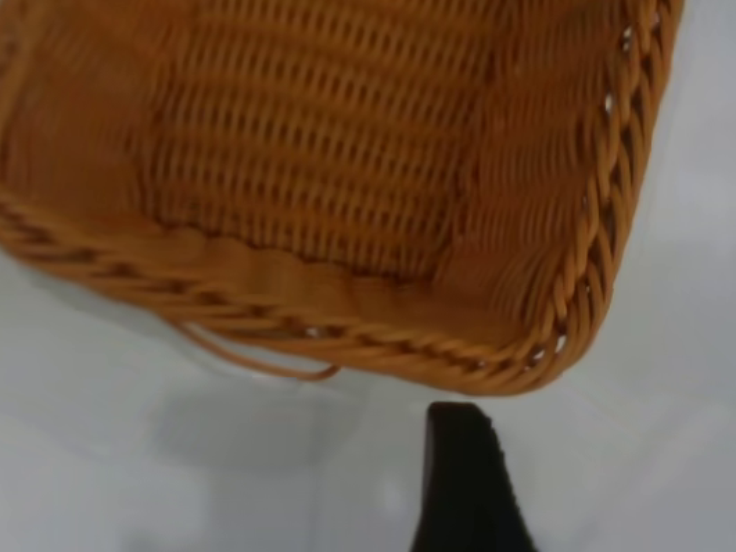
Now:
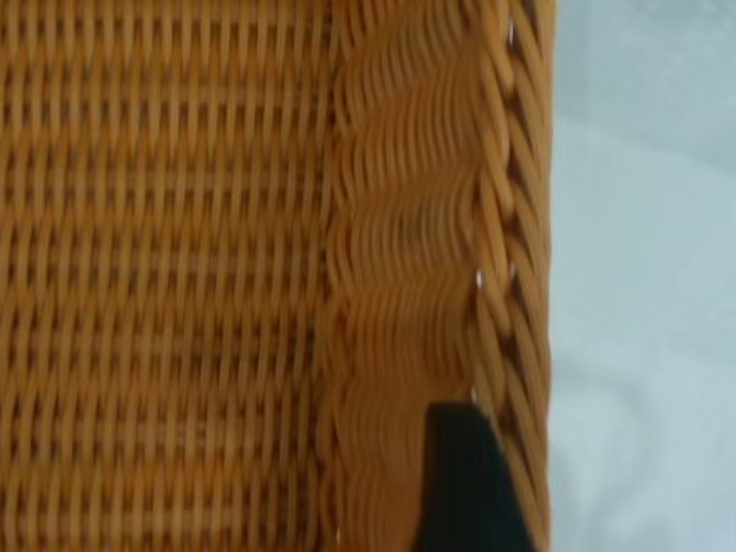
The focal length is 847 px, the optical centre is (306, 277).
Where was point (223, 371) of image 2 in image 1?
[405, 115]
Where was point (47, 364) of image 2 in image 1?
[288, 77]
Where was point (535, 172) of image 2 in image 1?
out of view
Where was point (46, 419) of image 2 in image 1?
[279, 113]
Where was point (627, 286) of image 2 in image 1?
[700, 139]
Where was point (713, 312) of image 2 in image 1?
out of view
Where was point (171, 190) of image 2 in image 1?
out of view
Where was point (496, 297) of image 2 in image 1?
[645, 31]
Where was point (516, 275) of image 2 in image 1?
[660, 22]
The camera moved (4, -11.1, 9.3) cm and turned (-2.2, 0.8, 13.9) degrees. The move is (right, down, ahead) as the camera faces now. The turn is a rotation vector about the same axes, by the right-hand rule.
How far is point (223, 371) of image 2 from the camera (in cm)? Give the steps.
Same point in image 1: (405, 115)
Lens distortion: small
With the camera's turn undone = (405, 115) rotated by (2.2, -0.8, -13.9) degrees = (348, 64)
Disparity in y = 64 - 371 = -307 px
Pixels from centre = 64 - 277 = -213 px
Depth = (focal length · move down - pixels from centre · move ahead) / disparity = (847 · (-11.1) - (-213) · 9.3) / (-307) = (-9401.7 - (-1980.9)) / (-307) = -7420.8 / (-307) = 24.2 cm
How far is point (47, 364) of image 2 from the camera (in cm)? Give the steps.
Same point in image 1: (288, 77)
Lens distortion: small
With the camera's turn undone = (288, 77) rotated by (2.2, -0.8, -13.9) degrees = (224, 54)
Disparity in y = 54 - 364 = -310 px
Pixels from centre = 54 - 277 = -223 px
Depth = (focal length · move down - pixels from centre · move ahead) / disparity = (847 · (-11.1) - (-223) · 9.3) / (-310) = (-9401.7 - (-2073.9)) / (-310) = -7327.8 / (-310) = 23.6 cm
